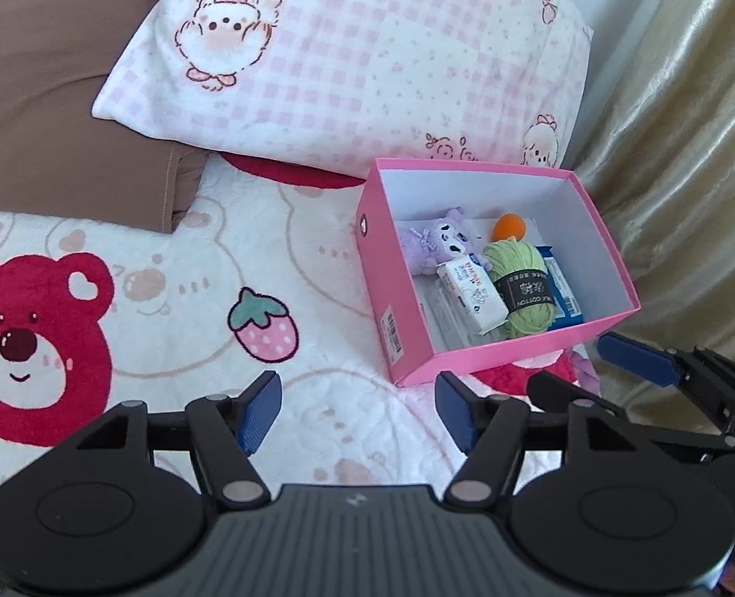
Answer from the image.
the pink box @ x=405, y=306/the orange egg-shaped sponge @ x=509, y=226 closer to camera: The pink box.
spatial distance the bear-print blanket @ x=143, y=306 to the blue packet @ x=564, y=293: 50 centimetres.
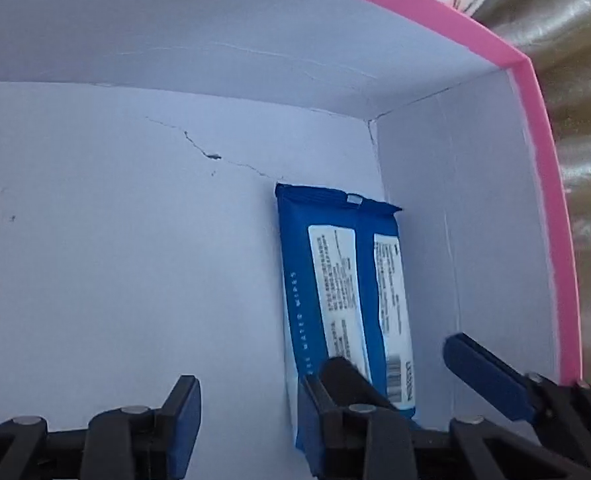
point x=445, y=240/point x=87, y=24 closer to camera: Point x=87, y=24.
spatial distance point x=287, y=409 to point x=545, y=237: 15 centimetres.
